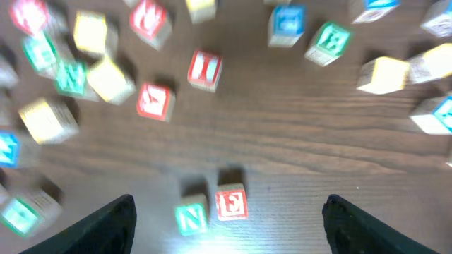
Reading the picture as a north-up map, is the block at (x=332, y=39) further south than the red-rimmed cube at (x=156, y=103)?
no
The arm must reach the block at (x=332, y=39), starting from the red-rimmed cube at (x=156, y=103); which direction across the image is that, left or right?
right
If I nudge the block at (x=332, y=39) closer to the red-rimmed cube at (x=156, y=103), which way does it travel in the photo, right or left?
left
